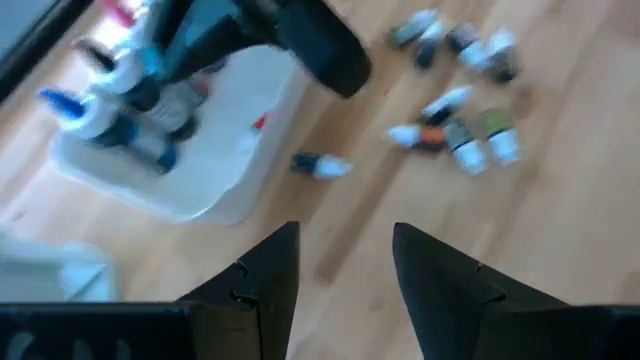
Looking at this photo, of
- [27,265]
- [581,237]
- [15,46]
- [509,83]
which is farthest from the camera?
[15,46]

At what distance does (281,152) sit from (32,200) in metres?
0.254

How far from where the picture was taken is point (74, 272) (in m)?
0.261

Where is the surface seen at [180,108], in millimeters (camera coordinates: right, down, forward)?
(-122, -64, 277)

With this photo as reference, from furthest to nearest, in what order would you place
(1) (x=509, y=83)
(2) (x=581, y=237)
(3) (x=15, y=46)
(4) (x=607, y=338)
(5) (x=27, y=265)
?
(3) (x=15, y=46)
(1) (x=509, y=83)
(2) (x=581, y=237)
(5) (x=27, y=265)
(4) (x=607, y=338)

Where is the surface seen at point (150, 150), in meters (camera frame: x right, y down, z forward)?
(-0.141, -0.027, 0.264)

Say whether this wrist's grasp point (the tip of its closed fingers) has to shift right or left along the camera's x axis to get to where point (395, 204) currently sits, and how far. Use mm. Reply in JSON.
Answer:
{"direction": "right", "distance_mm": 53}

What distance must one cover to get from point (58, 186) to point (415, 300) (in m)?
0.370

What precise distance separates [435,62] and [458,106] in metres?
0.055

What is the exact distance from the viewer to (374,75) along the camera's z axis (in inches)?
12.54

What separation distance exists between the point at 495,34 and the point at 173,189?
34.7cm

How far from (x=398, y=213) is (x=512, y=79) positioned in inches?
6.29

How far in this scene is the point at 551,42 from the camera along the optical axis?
31.0cm

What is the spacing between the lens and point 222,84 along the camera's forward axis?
0.328 meters

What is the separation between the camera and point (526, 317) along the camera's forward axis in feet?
0.162

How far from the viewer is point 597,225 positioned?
0.259 m

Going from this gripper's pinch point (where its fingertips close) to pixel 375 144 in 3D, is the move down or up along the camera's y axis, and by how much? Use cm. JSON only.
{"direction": "up", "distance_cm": 5.4}

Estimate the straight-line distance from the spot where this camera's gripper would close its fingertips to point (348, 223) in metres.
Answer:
0.171

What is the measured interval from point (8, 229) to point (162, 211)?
157mm

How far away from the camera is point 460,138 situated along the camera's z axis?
274mm

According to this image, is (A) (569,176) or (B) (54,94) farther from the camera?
(A) (569,176)

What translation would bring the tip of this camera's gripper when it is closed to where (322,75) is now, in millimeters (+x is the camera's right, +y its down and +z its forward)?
(-10, -70, 43)

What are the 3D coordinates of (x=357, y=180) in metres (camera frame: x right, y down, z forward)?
(0.031, -0.002, 0.290)

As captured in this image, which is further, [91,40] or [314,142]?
[91,40]

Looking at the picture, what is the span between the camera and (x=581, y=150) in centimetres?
27.7

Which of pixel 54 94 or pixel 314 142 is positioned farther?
pixel 314 142

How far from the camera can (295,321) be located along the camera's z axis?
0.856 feet
